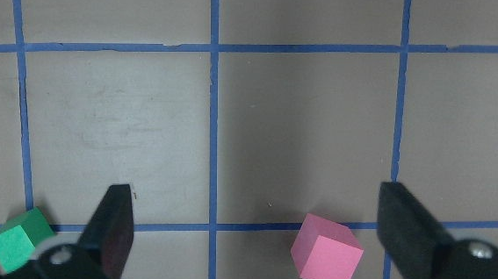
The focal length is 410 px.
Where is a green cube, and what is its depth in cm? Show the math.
Location: (20, 239)
Edges: (9, 220), (31, 254)
Size in pixels = sqrt((31 - 9)**2 + (254 - 220)**2) = 40 px
Actual size ~ 5.1 cm
Distance = focal length * actual size / size in pixels = 410 * 5.1 / 40 = 52.3 cm
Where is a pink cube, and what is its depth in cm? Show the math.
Location: (327, 251)
Edges: (293, 241), (357, 265)
Size in pixels = sqrt((357 - 293)**2 + (265 - 241)**2) = 68 px
Actual size ~ 8.4 cm
Distance = focal length * actual size / size in pixels = 410 * 8.4 / 68 = 50.6 cm
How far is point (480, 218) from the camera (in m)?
0.55
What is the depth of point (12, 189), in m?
0.53
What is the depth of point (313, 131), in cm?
52.7
